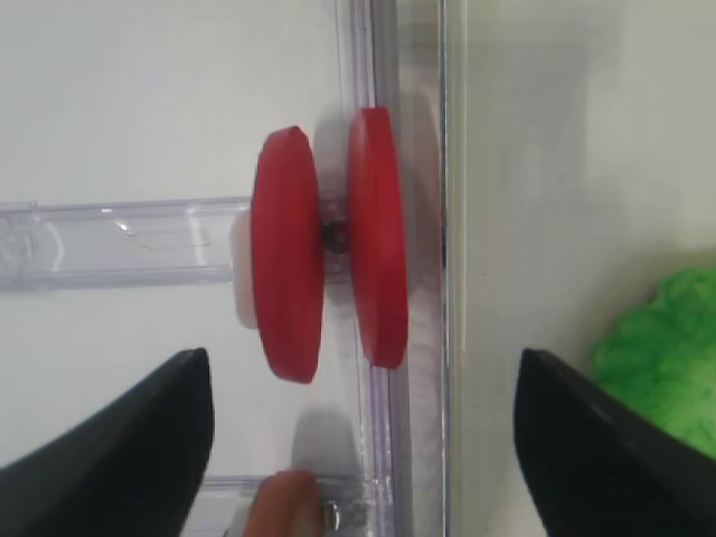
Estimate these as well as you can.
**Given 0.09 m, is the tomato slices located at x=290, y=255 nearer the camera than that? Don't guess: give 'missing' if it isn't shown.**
Nope.

